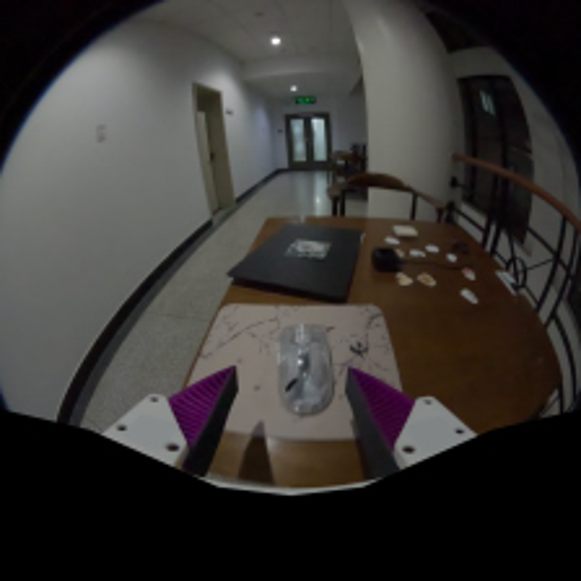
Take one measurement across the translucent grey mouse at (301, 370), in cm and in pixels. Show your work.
True span ≈ 6.2 cm
Endpoints: (278, 370), (333, 370)
Span in pixels = 333 - 278 = 55 px
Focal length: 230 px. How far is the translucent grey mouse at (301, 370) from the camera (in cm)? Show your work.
Depth = focal length · true span / span in pixels = 230 · 6.2 / 55 = 25.9 cm
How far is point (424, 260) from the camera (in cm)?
46.2
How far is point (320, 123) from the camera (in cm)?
535.7
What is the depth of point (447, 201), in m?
1.263
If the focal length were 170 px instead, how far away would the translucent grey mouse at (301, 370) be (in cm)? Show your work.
Depth = focal length · true span / span in pixels = 170 · 6.2 / 55 = 19.2 cm
